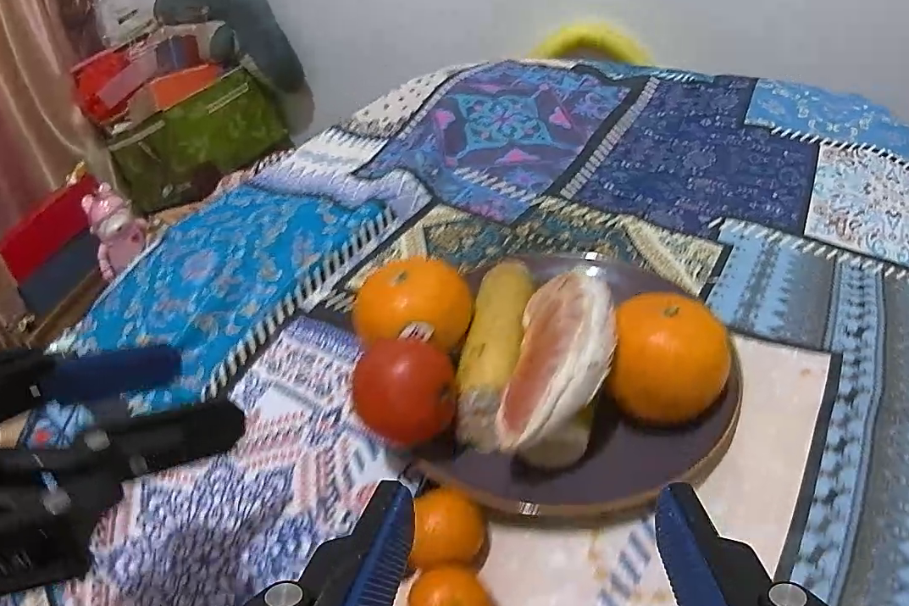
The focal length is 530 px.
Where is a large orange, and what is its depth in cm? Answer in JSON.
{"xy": [671, 366], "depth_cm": 23.3}
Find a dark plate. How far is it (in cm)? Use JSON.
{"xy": [629, 462], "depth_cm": 24.3}
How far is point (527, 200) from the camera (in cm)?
43.8
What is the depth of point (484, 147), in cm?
47.6
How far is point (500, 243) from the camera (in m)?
0.40
